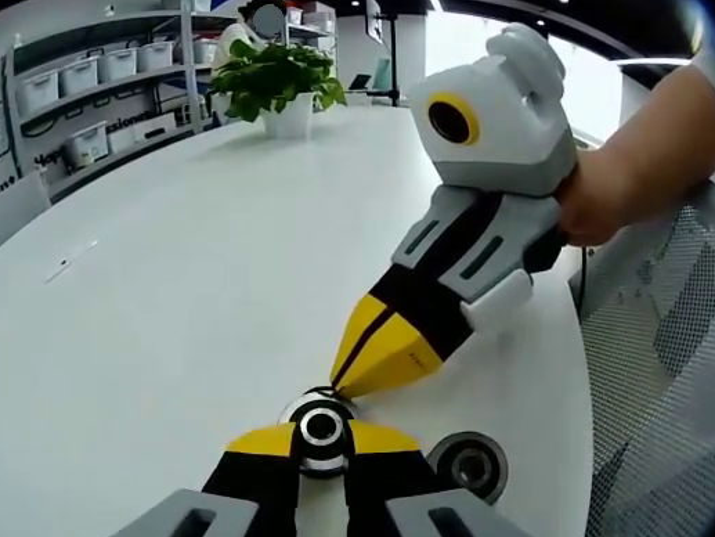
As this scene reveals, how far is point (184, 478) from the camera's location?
0.100m

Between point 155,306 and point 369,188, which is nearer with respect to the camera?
point 155,306

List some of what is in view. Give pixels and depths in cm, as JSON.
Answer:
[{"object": "small metal wheel", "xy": [321, 426], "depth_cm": 11.9}]

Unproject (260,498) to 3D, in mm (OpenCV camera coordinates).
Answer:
(-24, 60, 56)

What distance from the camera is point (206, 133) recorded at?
1.002 metres

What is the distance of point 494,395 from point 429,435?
50mm

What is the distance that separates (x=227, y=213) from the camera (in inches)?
13.22

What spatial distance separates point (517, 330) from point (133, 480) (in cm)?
27.0

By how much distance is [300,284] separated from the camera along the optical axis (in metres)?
0.228

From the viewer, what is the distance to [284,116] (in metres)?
0.692

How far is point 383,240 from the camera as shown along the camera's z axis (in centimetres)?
28.5

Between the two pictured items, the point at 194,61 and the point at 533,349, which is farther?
the point at 194,61

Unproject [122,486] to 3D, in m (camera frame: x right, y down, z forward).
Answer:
(-0.124, 0.115, 0.084)

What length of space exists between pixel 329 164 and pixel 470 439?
0.481m

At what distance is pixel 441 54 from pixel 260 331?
18.089 ft

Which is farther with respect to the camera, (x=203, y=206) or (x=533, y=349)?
(x=203, y=206)

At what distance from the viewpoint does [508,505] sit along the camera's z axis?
0.312ft

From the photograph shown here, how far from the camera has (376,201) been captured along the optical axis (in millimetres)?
362
